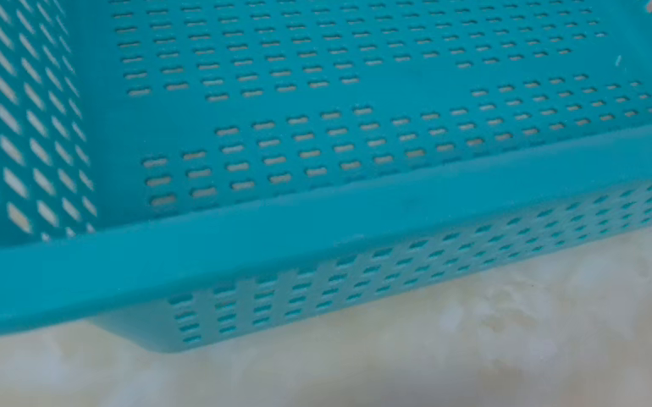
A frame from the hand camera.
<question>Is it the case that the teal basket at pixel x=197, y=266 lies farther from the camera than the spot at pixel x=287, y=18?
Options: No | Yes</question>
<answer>No</answer>
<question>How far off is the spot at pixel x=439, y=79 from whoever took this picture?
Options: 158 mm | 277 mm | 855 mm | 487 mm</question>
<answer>277 mm</answer>
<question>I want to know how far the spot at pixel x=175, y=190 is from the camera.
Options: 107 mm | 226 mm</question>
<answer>226 mm</answer>
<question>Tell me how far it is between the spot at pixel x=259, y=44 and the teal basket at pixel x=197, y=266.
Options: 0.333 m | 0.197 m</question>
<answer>0.197 m</answer>
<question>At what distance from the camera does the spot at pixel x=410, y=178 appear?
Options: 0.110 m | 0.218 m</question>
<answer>0.110 m</answer>
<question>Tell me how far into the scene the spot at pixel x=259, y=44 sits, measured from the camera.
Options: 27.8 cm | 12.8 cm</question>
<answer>27.8 cm</answer>
